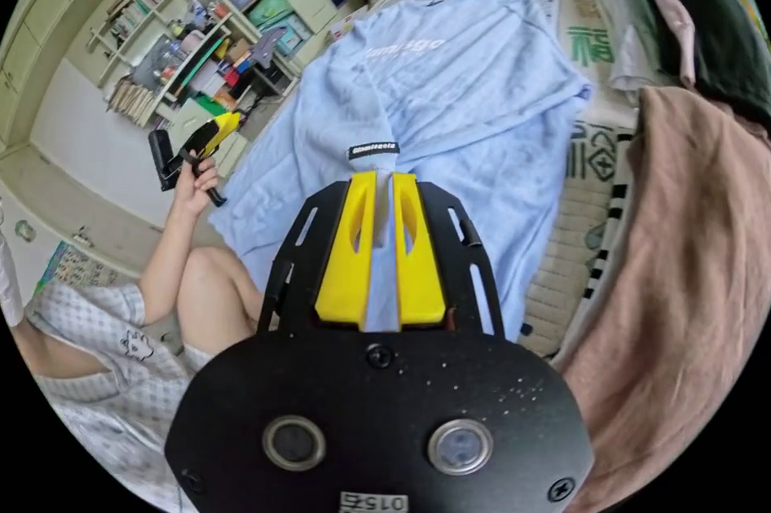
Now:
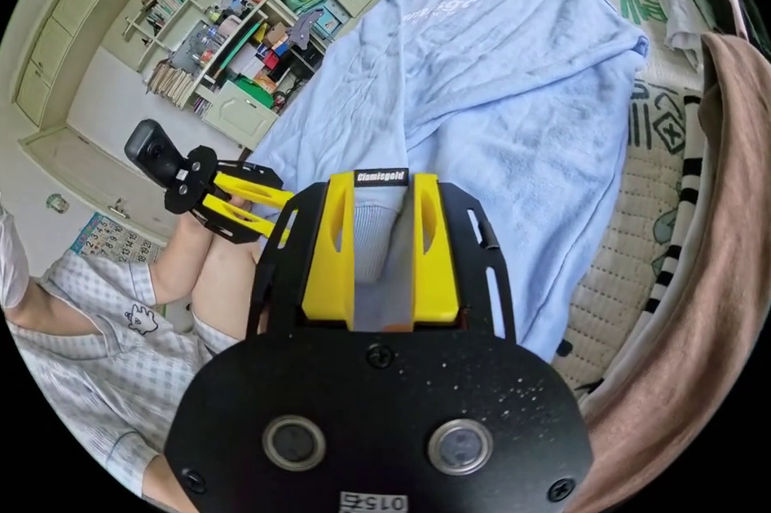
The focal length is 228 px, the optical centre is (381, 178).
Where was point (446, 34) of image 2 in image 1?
[415, 77]
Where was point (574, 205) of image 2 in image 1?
[521, 228]
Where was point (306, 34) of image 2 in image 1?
[269, 52]
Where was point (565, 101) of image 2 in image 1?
[515, 145]
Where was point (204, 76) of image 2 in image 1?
[165, 93]
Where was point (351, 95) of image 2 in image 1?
[331, 131]
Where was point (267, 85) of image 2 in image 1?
[227, 102]
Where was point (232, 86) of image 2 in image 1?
[193, 104]
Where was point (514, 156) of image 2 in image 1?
[476, 193]
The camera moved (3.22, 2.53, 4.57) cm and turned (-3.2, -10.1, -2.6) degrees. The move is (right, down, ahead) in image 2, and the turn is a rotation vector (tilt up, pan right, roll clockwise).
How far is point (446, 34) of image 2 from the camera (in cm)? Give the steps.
Same point in image 1: (415, 77)
Lens distortion: too large to triangulate
Depth by eye ≈ 28.7 cm
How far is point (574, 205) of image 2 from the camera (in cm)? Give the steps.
Same point in image 1: (521, 228)
Lens distortion: too large to triangulate
Depth by eye ≈ 12.5 cm
